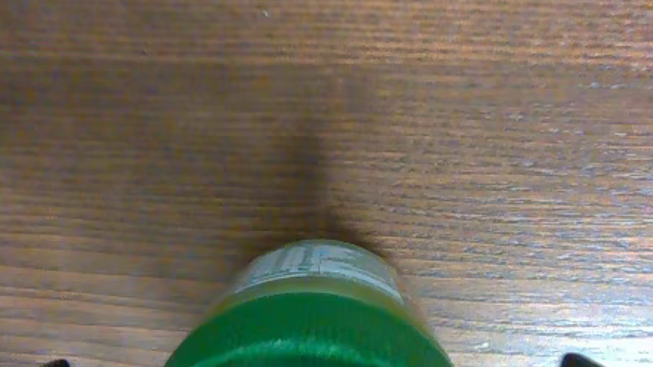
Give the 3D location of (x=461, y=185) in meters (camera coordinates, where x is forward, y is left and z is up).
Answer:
(0.152, -0.042, -0.001)

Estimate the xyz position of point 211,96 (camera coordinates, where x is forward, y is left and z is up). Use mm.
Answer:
(153, 36, 27)

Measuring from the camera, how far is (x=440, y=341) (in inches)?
6.09

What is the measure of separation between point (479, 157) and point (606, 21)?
0.181ft

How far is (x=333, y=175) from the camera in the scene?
0.153m

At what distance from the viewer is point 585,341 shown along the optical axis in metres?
0.153

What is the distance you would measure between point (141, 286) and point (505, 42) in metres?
0.140

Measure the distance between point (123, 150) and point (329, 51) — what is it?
0.073 meters

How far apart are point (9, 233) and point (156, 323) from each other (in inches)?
2.27

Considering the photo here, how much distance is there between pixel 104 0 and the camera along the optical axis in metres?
0.153

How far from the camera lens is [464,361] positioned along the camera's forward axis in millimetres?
155

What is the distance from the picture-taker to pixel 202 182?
155 millimetres

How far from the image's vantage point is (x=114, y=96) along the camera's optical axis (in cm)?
15.4

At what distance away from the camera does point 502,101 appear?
5.91 inches

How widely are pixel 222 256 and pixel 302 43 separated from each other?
0.072 m

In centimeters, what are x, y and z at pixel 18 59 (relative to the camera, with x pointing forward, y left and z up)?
(15.5, 9.9, 4.0)

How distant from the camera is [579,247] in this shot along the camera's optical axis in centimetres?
15.1

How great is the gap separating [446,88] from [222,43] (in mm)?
71
